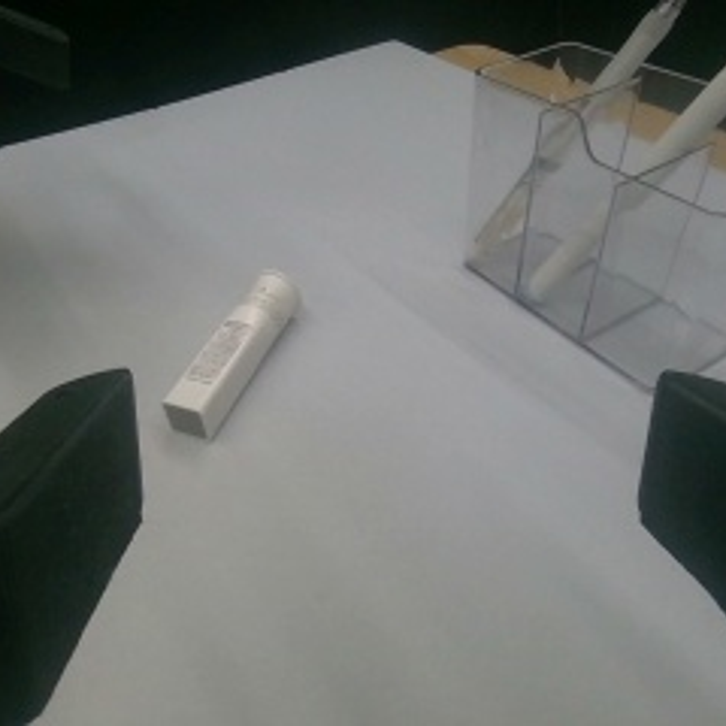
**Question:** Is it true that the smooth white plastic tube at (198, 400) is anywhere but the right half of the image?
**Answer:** Yes.

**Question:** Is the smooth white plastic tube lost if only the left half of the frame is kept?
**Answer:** No.

